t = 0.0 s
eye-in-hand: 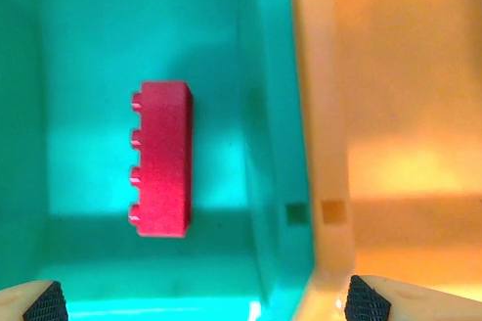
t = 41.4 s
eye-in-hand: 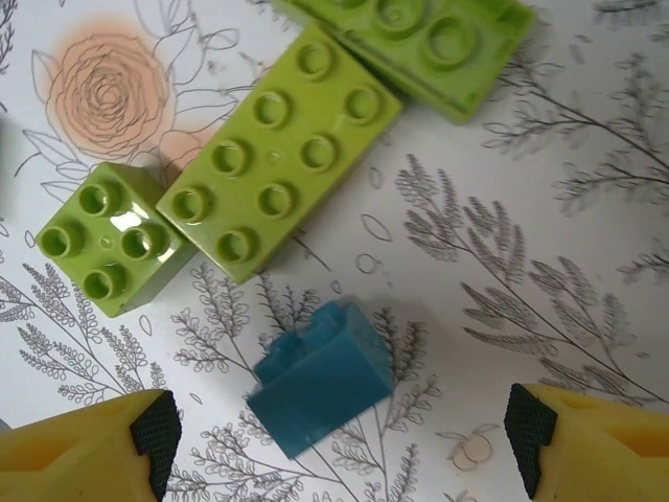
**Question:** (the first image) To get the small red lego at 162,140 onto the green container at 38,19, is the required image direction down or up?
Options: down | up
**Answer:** up

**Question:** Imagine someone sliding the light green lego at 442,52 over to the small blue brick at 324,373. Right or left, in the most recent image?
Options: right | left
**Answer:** left

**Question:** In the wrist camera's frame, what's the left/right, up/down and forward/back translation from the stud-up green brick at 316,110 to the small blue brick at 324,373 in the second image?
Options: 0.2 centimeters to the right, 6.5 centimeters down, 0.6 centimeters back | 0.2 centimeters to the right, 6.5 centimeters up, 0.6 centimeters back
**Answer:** 0.2 centimeters to the right, 6.5 centimeters down, 0.6 centimeters back

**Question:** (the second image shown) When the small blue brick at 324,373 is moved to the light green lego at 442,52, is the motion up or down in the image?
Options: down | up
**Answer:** up

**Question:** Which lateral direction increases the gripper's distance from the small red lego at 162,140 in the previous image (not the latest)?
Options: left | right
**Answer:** right

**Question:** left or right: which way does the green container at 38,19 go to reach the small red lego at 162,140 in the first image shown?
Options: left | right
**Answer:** right

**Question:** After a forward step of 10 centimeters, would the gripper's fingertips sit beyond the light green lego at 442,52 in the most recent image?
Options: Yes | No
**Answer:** Yes

